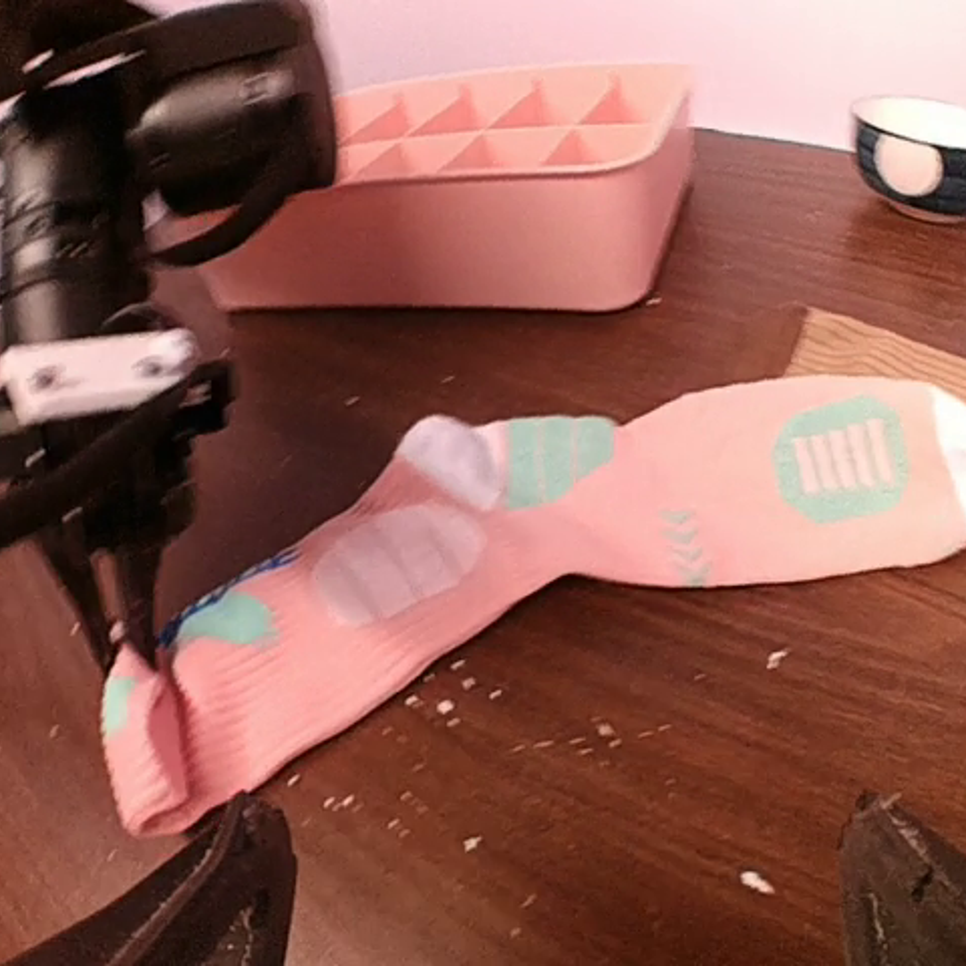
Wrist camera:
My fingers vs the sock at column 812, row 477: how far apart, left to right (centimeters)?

8.7 centimetres right.

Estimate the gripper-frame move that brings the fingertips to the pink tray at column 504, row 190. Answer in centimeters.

2.4 centimetres left, 9.0 centimetres up and 25.6 centimetres forward.

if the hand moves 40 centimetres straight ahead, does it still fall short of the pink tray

No.

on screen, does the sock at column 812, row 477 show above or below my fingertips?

Above.

